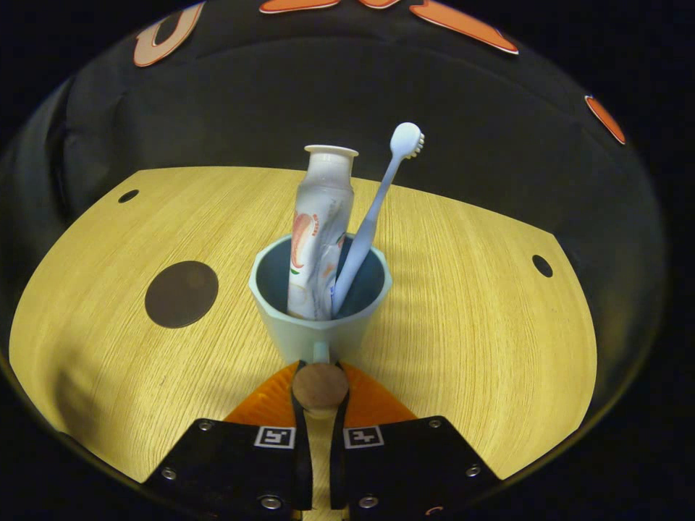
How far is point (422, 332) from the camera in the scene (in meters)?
0.20

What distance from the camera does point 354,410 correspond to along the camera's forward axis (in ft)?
0.27

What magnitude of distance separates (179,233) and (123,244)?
10.9cm

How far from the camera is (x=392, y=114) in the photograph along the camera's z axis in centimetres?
27.5

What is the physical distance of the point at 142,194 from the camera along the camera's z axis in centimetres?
31.4

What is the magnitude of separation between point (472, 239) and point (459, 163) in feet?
0.47

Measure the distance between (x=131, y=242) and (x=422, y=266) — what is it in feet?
1.30

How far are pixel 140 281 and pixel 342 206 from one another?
0.823 ft

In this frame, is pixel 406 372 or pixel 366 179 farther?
pixel 366 179

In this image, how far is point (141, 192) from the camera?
0.32 metres

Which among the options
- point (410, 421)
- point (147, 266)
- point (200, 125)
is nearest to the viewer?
point (410, 421)

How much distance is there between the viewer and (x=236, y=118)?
0.995 feet

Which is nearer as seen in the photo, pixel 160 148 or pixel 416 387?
pixel 416 387

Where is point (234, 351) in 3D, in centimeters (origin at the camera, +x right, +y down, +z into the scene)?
(-9.0, 8.5, 15.9)

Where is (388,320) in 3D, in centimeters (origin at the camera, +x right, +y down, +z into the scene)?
(3.8, 6.1, 20.1)

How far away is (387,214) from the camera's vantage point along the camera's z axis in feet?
1.04

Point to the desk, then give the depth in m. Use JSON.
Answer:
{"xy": [466, 304], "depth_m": 0.223}

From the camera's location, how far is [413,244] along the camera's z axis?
0.913 feet
